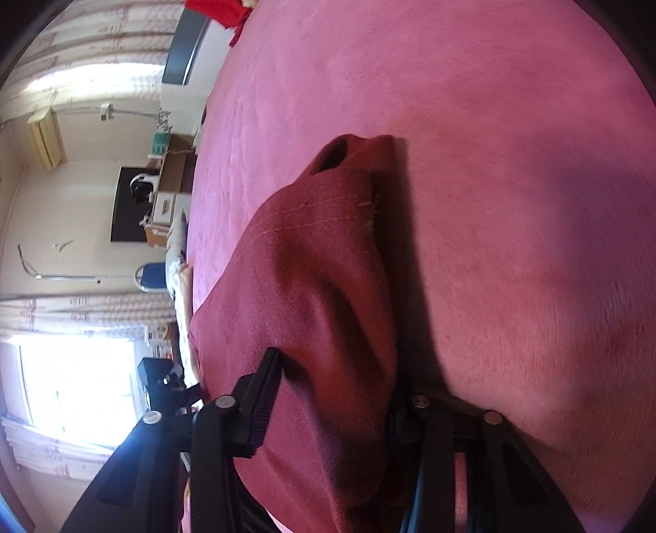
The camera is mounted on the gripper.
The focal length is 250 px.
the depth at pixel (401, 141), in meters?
0.088 m
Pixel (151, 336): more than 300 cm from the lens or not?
nope
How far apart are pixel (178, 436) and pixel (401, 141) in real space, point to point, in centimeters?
13.3 cm
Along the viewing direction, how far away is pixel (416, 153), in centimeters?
8.3 cm
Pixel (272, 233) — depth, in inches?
4.4 in
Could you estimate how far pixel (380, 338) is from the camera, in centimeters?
8.4 cm
